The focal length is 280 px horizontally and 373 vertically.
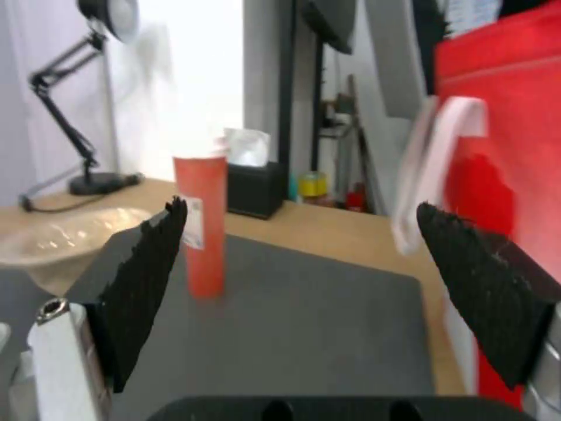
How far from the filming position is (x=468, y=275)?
0.095 metres

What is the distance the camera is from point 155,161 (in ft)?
3.322

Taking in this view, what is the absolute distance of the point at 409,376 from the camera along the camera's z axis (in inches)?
13.42

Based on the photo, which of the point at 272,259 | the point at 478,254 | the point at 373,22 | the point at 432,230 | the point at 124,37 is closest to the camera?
the point at 478,254

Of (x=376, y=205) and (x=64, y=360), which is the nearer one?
(x=64, y=360)

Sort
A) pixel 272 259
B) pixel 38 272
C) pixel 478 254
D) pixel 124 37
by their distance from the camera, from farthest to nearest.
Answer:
pixel 124 37 → pixel 272 259 → pixel 38 272 → pixel 478 254

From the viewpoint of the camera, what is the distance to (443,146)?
0.232m

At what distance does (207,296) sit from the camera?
1.474 feet

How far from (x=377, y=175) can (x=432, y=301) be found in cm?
251.5

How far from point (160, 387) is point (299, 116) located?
1074mm

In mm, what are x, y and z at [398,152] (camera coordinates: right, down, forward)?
(1117, -418, 2724)

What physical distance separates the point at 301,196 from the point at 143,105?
615 mm

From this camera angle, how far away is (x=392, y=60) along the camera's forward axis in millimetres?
1545

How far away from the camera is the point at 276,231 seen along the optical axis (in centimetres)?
67.6

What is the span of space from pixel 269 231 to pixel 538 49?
54.2cm

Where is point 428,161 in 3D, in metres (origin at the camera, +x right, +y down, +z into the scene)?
(0.126, -0.031, 0.244)

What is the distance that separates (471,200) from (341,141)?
186.0 centimetres

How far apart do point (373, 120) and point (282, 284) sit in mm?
2541

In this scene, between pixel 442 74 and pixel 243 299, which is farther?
pixel 243 299

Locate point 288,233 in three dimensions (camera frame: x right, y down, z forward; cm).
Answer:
(1.5, 4.1, 66.5)

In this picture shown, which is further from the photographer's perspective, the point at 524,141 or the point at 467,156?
the point at 467,156

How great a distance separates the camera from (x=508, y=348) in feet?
0.263

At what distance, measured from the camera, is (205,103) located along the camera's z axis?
902 millimetres
